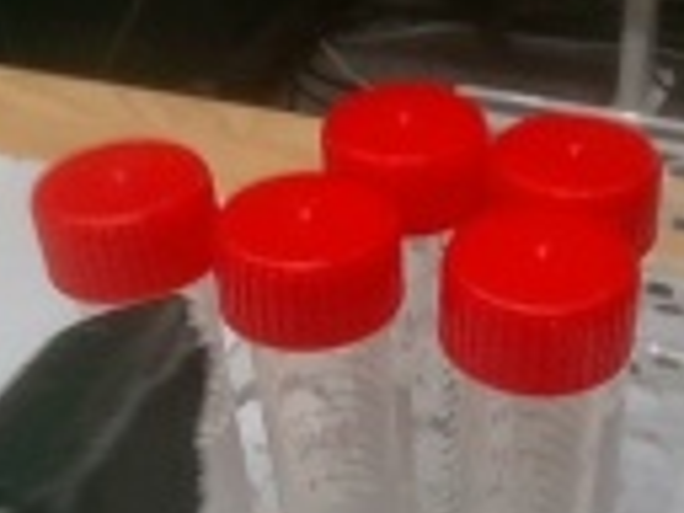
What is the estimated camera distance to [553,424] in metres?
0.122

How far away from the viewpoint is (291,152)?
0.449 metres

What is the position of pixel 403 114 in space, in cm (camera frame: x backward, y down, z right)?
(-14.4, -1.7, 0.8)

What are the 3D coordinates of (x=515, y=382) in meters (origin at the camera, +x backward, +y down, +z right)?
(-0.118, 0.013, 0.018)

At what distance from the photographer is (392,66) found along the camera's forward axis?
6.350 ft

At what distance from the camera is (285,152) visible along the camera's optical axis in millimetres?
450

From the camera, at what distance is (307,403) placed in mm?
134

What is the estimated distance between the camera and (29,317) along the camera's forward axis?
1.096ft

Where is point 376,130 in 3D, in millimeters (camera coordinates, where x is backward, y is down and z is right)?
(-143, -15, 5)

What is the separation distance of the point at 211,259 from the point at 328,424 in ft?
0.078

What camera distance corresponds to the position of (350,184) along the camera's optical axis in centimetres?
13.3

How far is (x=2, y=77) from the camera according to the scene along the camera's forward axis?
52.3cm

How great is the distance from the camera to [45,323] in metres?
0.330
